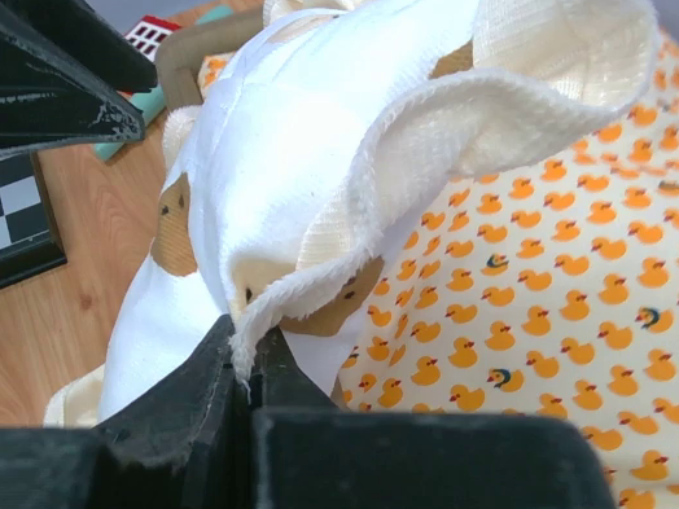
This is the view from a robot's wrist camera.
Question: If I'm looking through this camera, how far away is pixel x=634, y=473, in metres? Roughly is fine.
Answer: 0.27 m.

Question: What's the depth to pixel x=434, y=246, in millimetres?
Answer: 362 mm.

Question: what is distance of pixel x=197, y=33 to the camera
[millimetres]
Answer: 456 mm.

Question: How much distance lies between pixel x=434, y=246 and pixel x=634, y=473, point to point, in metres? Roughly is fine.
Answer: 0.16 m.

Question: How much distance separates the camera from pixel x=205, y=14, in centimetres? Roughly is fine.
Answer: 67 cm.

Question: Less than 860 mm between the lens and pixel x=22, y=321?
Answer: Yep.

